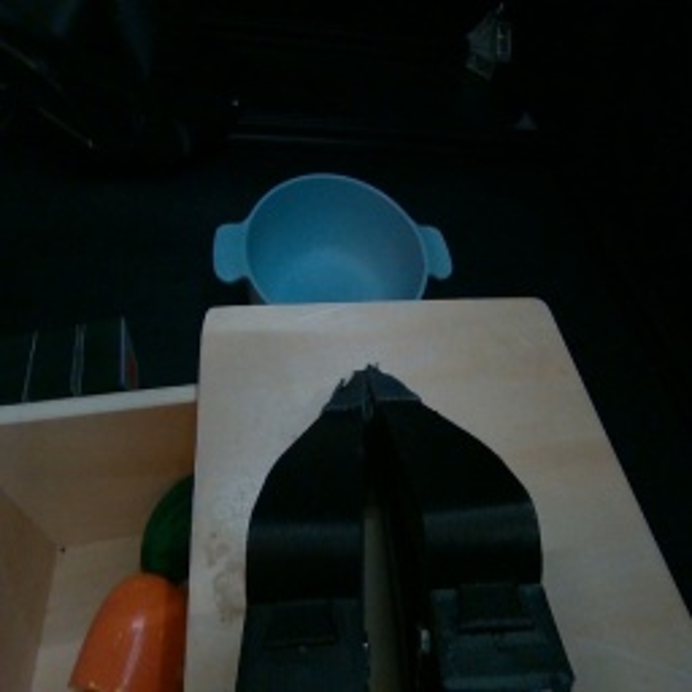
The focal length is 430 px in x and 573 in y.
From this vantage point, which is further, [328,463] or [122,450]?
[122,450]

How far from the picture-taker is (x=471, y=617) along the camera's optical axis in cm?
6.9

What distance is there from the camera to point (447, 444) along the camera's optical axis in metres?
0.09

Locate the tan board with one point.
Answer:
(487, 366)

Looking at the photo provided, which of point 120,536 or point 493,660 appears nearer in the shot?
point 493,660

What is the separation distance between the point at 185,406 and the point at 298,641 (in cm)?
12.1

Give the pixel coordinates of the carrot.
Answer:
(131, 641)

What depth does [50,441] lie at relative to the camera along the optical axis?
16.8 cm

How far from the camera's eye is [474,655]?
0.07m

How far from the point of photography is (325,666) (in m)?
0.07

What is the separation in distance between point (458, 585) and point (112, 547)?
205 millimetres

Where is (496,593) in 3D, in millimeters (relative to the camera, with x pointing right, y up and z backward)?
(25, -32, -71)

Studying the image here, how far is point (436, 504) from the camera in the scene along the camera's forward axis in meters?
0.08

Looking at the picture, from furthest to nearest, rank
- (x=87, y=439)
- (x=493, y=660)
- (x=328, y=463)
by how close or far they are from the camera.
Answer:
(x=87, y=439) → (x=328, y=463) → (x=493, y=660)

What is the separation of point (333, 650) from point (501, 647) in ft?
0.09

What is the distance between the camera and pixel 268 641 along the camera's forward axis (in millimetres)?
67

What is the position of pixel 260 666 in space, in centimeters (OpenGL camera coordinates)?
(-1.3, -3.7, -6.5)

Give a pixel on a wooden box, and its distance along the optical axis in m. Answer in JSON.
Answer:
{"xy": [82, 460], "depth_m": 0.179}

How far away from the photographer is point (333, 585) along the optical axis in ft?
0.23

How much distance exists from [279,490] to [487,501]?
0.04m
